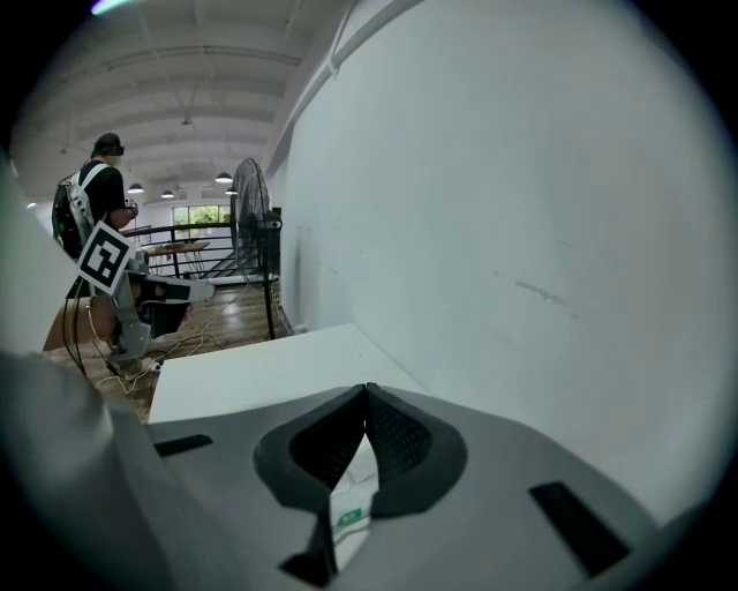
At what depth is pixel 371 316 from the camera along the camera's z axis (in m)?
0.533

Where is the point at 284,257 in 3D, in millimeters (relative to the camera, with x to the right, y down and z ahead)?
(-808, -392, 1556)

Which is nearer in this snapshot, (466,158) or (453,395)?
(466,158)

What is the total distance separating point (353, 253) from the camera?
58.2 cm

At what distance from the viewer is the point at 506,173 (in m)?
0.202

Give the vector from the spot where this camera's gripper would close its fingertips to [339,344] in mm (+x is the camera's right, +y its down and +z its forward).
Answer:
(-79, 82, 397)

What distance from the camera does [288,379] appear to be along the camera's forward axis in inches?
14.03

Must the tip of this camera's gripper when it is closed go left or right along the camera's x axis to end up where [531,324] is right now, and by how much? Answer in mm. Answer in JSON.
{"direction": "right", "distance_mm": 255}

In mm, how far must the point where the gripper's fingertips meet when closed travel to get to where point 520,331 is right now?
271

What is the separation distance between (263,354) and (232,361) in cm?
8.2

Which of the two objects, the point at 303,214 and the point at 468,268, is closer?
the point at 468,268

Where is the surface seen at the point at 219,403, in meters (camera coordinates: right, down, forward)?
(-0.296, 0.208, 0.252)

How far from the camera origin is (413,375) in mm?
413

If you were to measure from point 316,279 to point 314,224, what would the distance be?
296 mm

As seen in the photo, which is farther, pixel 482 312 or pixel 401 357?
pixel 401 357

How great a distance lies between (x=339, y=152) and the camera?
600 millimetres

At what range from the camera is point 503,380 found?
242 mm

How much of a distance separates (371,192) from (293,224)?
968mm

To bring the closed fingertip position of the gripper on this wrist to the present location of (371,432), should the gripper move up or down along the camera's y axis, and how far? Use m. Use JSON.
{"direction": "down", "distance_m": 0.030}

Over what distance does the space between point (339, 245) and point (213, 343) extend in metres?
1.678

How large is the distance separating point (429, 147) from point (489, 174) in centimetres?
16.2

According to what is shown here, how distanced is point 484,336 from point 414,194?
1.087 ft

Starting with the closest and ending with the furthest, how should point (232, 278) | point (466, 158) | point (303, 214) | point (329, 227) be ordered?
1. point (466, 158)
2. point (329, 227)
3. point (303, 214)
4. point (232, 278)

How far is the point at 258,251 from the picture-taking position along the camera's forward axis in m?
0.940

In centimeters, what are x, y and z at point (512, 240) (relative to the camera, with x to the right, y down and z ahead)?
(22.4, -9.1, 21.9)

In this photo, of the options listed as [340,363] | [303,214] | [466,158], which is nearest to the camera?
[466,158]

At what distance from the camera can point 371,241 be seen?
1.635 feet
